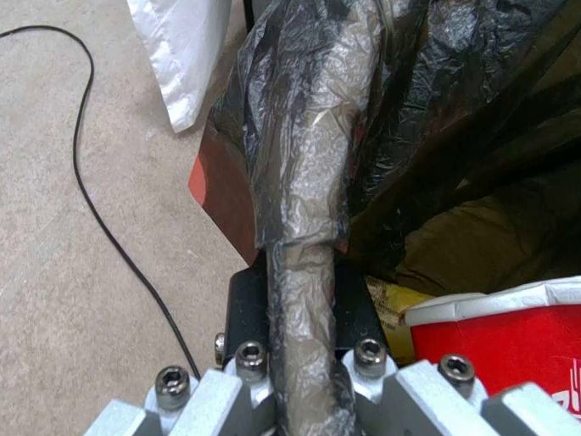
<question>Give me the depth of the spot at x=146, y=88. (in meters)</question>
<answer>0.846 meters</answer>
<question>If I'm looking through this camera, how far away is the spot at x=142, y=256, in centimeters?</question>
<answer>62.4 centimeters</answer>
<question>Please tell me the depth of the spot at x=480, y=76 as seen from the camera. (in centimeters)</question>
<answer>15.7 centimeters</answer>
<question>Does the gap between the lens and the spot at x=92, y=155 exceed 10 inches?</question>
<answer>yes</answer>
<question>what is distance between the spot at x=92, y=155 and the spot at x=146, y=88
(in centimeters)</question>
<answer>16.7 centimeters</answer>
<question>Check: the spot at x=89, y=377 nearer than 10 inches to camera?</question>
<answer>no</answer>
